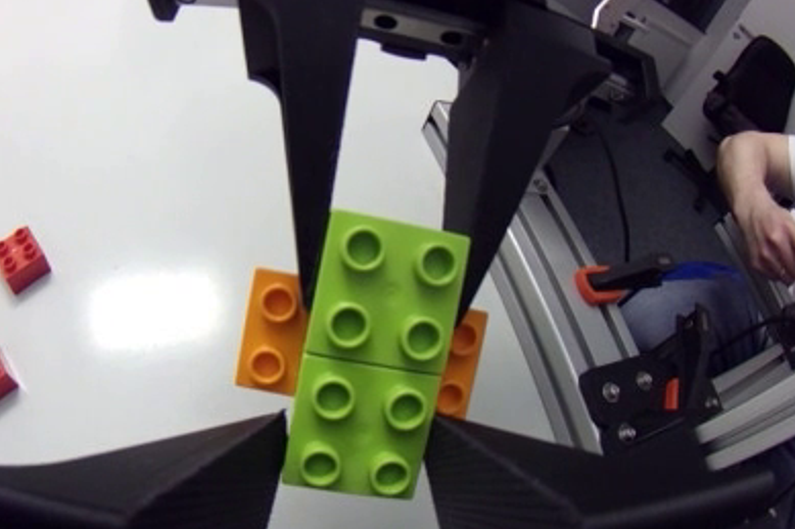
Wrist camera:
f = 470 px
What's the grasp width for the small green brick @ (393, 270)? 3.0 cm.
